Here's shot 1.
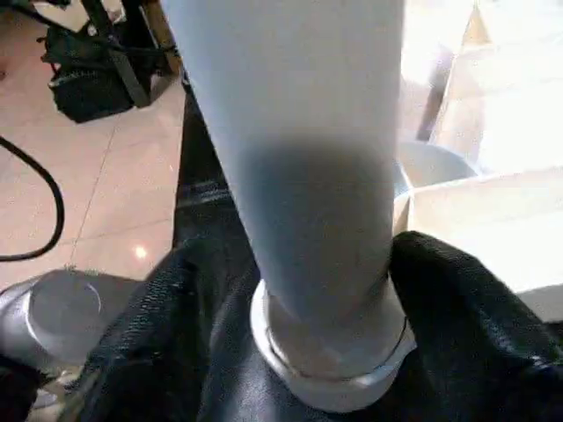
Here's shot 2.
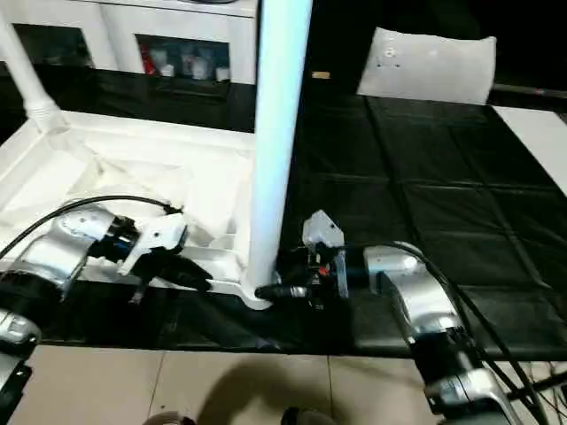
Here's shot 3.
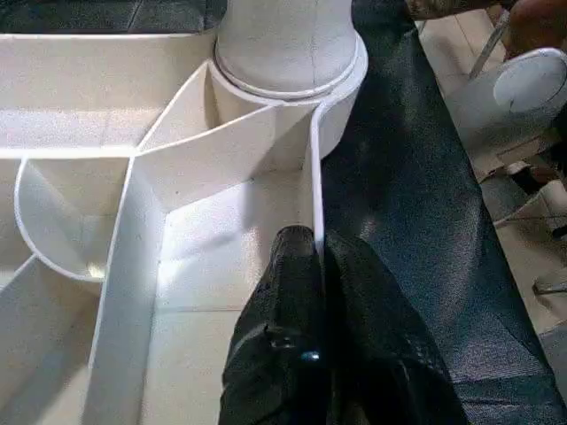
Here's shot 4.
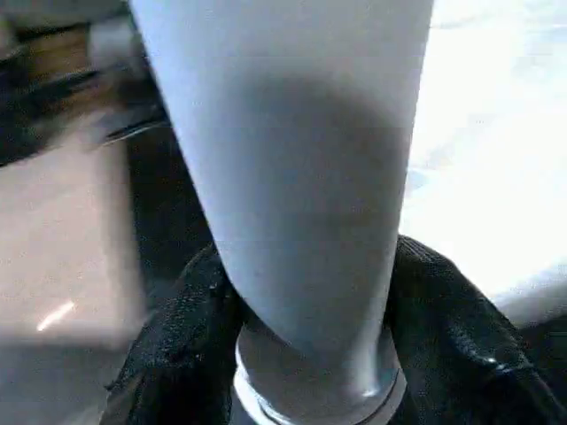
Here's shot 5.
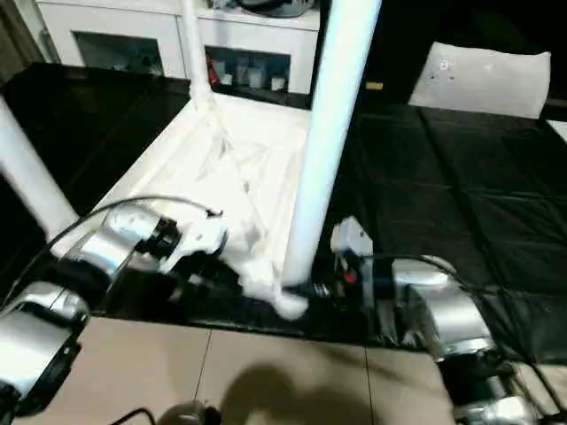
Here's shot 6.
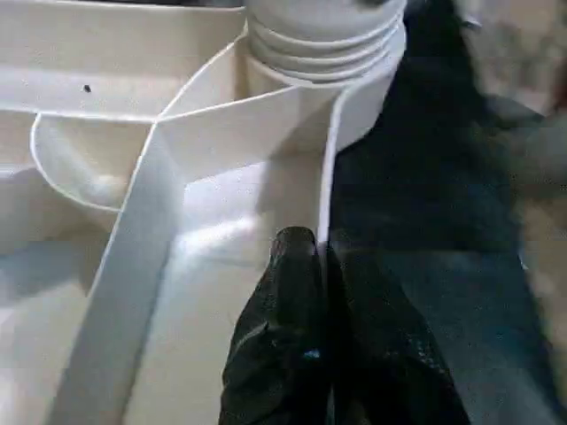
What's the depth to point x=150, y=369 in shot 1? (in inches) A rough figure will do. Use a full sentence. Point x=150, y=369 in shot 1 lies at roughly 2 in from the camera.
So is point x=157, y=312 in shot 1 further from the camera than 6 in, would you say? Nope
